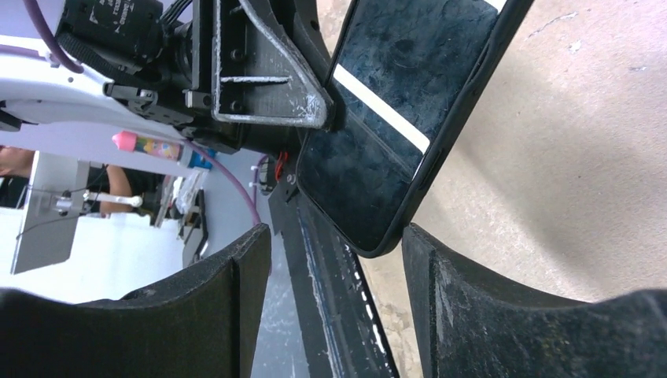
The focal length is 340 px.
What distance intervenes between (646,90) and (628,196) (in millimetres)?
52

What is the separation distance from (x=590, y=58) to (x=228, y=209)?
59.1 centimetres

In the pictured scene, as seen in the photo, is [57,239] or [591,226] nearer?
[591,226]

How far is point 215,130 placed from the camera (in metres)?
0.392

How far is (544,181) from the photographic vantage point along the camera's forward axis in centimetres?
19.7

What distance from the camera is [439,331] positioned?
0.095m

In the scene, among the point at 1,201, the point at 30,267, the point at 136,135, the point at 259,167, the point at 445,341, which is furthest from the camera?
the point at 1,201

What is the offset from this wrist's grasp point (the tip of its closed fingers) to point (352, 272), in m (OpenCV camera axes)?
(0.014, 0.059, 0.175)

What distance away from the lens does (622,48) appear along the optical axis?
176mm

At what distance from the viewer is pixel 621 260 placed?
16.2 centimetres

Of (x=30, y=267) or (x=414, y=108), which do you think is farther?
(x=30, y=267)

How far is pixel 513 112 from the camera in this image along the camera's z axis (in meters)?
0.221

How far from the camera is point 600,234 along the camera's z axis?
0.171m

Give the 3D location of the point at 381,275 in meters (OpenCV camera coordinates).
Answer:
(0.036, 0.070, 0.296)

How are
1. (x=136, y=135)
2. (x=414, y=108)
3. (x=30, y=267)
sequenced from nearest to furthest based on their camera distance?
1. (x=414, y=108)
2. (x=136, y=135)
3. (x=30, y=267)

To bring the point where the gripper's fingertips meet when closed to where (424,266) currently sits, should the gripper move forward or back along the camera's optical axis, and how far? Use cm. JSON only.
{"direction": "back", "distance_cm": 3.8}

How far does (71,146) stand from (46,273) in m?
2.245

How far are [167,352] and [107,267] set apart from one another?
3.095m

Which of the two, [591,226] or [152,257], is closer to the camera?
[591,226]

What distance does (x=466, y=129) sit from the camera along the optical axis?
0.816 ft

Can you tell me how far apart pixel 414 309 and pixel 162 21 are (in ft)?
0.843

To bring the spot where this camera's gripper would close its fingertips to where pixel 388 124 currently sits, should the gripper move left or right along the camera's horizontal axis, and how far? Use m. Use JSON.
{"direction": "right", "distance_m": 0.021}

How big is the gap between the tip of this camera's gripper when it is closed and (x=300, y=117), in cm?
6.2

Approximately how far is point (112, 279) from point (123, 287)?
0.337ft

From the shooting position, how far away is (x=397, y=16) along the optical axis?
0.134 meters

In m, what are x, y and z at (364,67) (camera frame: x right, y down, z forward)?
(0.011, -0.056, 0.149)

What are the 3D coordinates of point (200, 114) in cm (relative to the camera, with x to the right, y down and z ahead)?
(-15.6, -8.9, 37.9)
